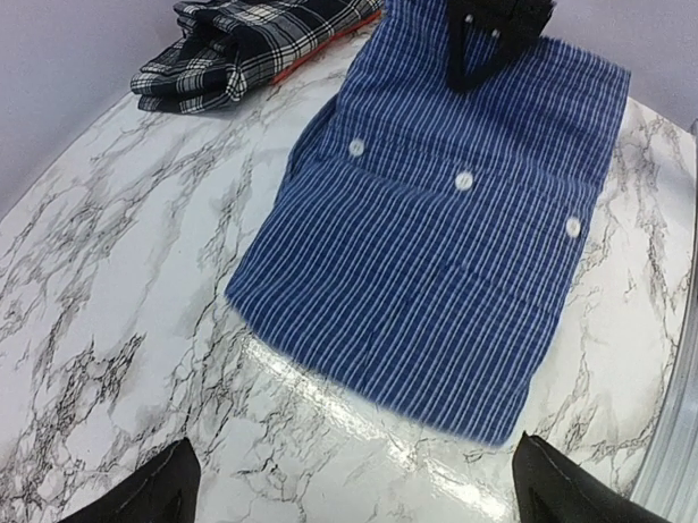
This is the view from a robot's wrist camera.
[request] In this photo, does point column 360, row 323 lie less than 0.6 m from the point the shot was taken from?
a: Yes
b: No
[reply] a: Yes
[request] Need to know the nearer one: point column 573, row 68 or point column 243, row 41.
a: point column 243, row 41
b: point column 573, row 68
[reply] b: point column 573, row 68
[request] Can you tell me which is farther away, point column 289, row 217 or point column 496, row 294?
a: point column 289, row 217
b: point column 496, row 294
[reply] a: point column 289, row 217
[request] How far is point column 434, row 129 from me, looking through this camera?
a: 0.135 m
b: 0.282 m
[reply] b: 0.282 m
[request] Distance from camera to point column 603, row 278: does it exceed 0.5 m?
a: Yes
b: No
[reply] b: No
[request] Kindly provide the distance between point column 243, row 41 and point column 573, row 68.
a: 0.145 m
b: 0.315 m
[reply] b: 0.315 m
